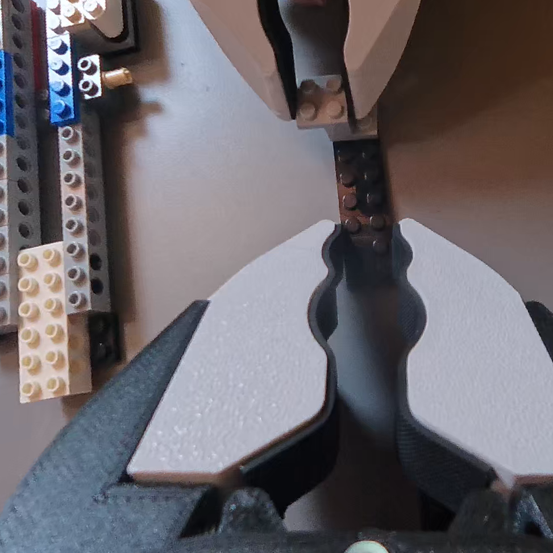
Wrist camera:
| the spot at column 212, row 391 depth (millimeters) | 80 |
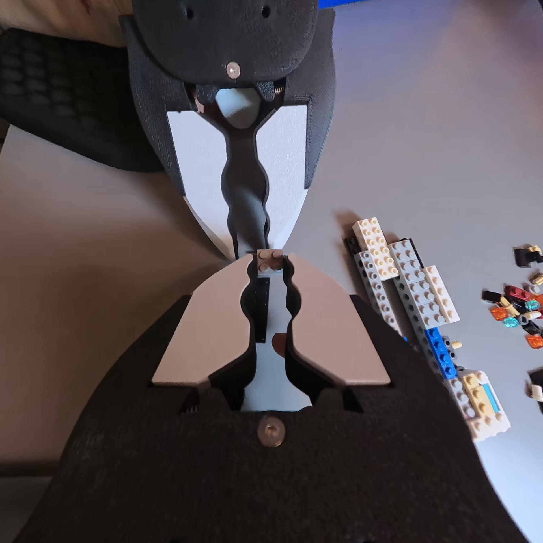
| the spot at column 533, row 103 depth (millimeters) | 241 |
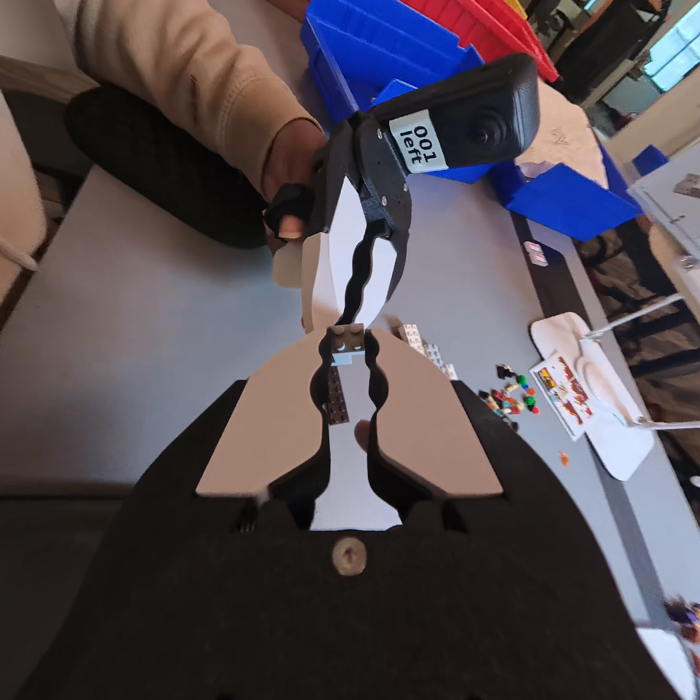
| the spot at column 541, row 475 depth (millimeters) | 67 |
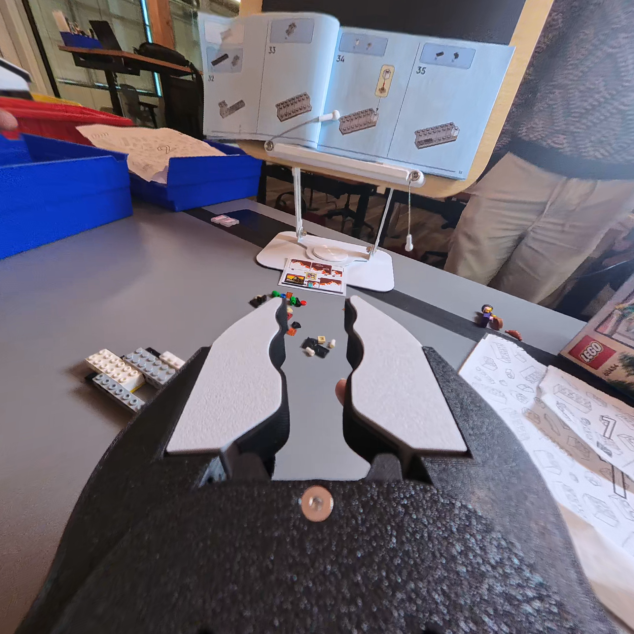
| the spot at column 509, row 117 depth (millimeters) | 668 |
